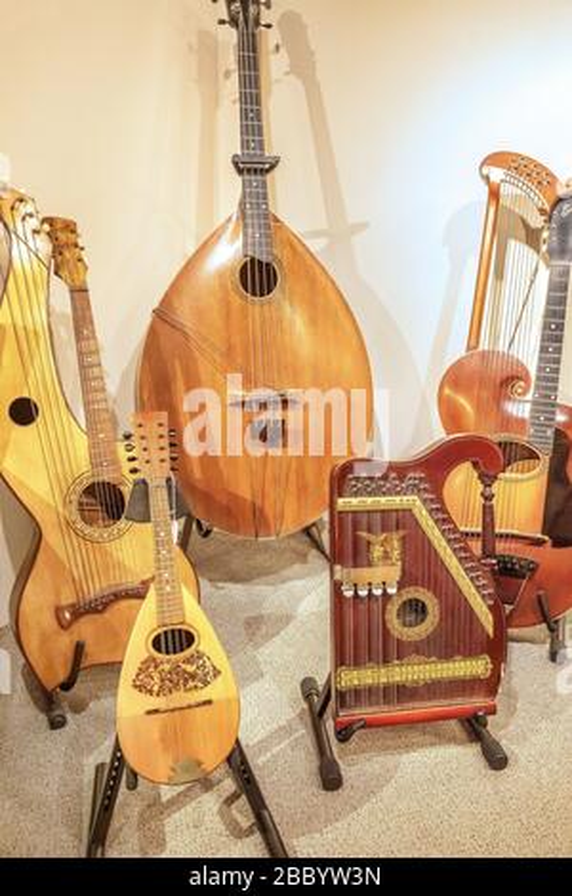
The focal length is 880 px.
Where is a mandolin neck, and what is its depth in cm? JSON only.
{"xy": [252, 151], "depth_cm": 177.1}
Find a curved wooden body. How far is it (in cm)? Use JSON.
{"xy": [264, 363], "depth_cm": 185.9}
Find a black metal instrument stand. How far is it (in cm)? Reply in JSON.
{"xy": [351, 729], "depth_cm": 151.4}
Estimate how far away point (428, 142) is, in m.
2.037
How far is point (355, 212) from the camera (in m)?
2.117
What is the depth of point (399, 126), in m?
2.037
